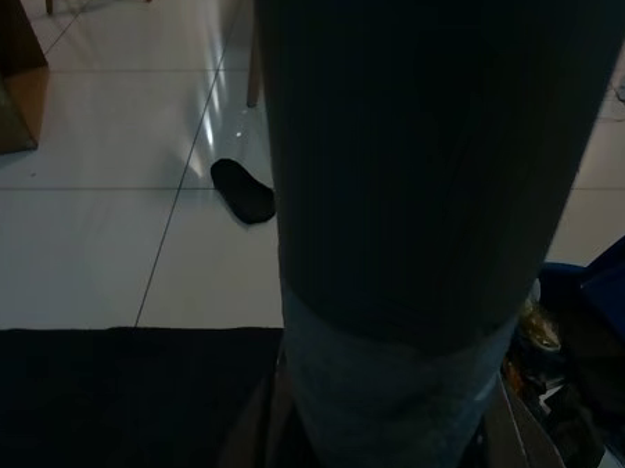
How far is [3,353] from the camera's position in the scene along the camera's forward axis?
2.757 ft

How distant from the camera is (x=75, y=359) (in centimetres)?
82.6

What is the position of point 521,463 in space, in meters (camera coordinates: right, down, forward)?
(0.025, 0.028, 0.066)

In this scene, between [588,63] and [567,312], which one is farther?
[567,312]

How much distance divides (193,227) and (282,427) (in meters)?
0.99

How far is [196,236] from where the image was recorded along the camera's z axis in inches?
40.07

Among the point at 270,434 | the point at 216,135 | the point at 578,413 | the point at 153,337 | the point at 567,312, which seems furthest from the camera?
the point at 216,135

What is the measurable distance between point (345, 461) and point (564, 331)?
573 mm

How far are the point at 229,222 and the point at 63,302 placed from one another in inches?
12.13

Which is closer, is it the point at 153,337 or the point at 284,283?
the point at 284,283

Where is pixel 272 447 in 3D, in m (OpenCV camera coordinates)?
(-0.005, 0.026, 0.066)

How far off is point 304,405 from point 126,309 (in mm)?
888

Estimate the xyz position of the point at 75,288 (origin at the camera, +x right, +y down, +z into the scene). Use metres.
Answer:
(-0.388, 0.091, 0.934)

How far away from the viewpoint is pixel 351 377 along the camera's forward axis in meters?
0.06

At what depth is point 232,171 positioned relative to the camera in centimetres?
113.7

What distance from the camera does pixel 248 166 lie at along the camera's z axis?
1.17m

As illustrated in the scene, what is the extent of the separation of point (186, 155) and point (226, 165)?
0.364 ft

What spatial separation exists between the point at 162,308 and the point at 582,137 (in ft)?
2.93

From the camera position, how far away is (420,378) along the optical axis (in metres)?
0.05

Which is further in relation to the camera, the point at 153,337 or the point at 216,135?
the point at 216,135

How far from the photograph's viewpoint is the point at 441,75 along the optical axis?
0.04 metres

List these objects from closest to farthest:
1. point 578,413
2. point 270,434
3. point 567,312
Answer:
point 270,434
point 578,413
point 567,312

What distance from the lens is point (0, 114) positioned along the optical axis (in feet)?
3.87
